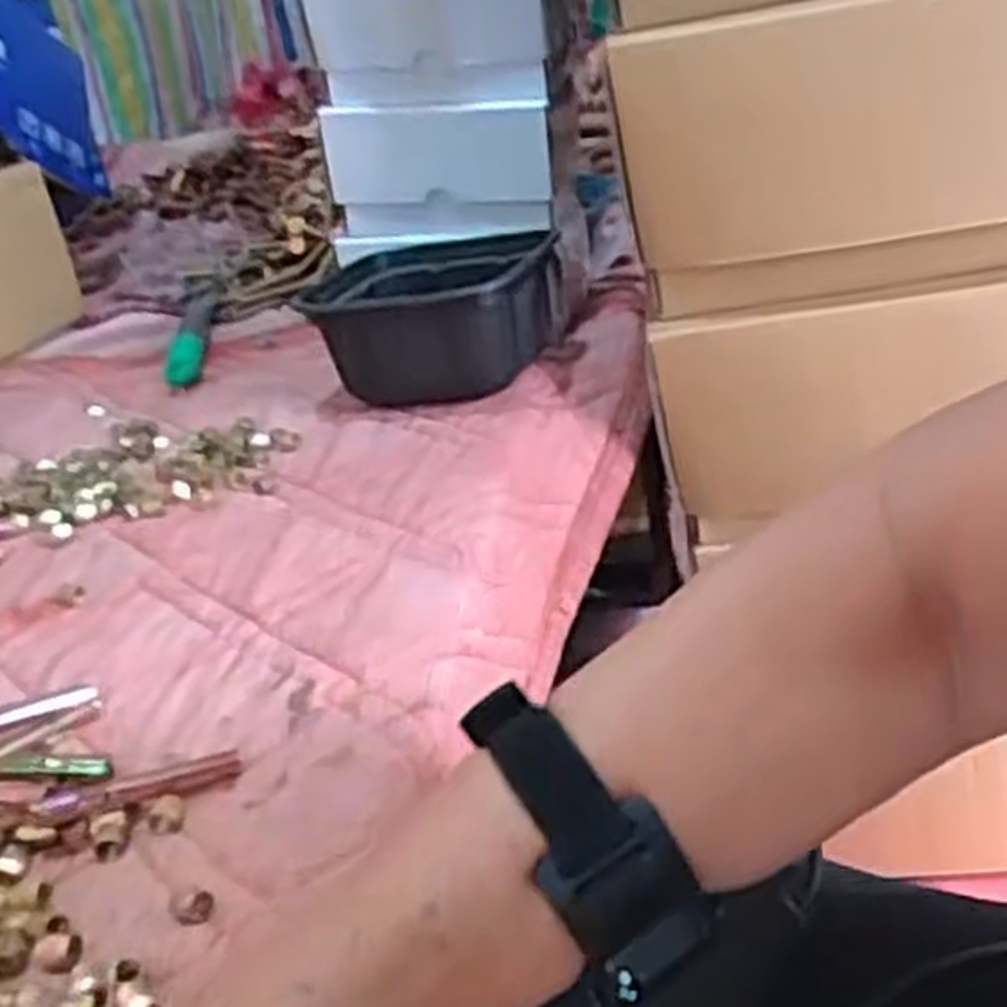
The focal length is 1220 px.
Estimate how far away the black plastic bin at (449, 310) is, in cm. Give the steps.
Edges: (296, 308), (562, 275)
Real size ≈ 19.6 cm
Apparent size = √((562 - 296)² + (308 - 275)²) = 268 px
Depth = focal length × real size / apparent size = 1220 × 19.6 / 268 = 89.2 cm
